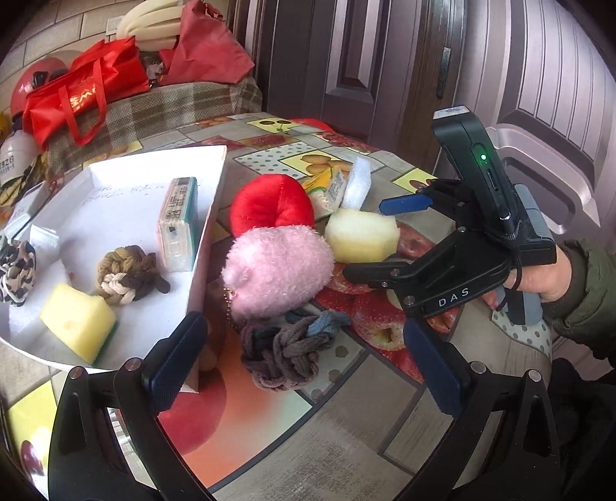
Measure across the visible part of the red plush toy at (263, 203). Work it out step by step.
True size: about 6.1 cm
Opposite edges: (230, 208), (309, 198)
Size in the image = sqrt((309 - 230)^2 + (208 - 198)^2) = 80 px
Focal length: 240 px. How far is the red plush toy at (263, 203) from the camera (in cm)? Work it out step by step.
Distance = focal length * true size / size in the image = 240 * 6.1 / 80 = 18.3 cm
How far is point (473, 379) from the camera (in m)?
0.056
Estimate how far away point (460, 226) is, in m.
0.145
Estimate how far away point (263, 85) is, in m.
0.706
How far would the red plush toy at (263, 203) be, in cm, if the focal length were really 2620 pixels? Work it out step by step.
Distance = focal length * true size / size in the image = 2620 * 6.1 / 80 = 199.8 cm
